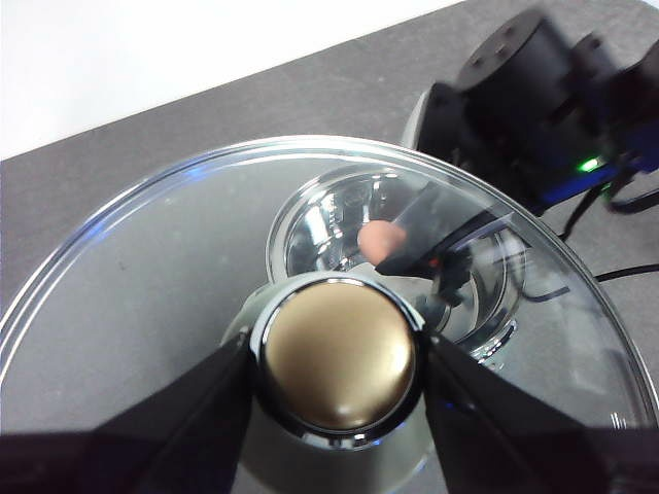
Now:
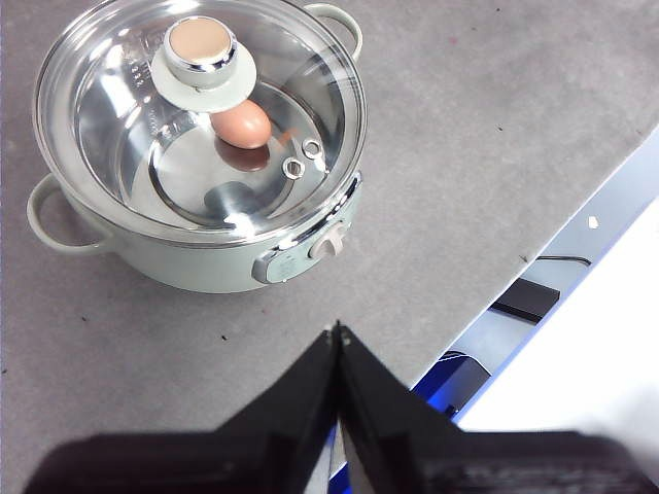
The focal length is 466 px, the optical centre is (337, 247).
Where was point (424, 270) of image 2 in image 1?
hidden
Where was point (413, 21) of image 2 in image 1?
hidden
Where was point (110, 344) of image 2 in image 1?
hidden
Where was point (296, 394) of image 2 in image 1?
on the gripper
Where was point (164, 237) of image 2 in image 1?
hidden
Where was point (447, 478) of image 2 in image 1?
on the gripper
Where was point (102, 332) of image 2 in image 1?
hidden
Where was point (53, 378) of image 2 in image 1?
hidden
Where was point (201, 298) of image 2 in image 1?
hidden
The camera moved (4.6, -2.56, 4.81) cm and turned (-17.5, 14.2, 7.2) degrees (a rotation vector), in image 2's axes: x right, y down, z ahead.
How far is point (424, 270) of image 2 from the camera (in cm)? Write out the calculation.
In image 1: hidden, so can't triangulate
Depth ≈ 48.3 cm
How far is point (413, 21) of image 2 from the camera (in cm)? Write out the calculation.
In image 1: hidden, so can't triangulate
Depth ≈ 59.8 cm
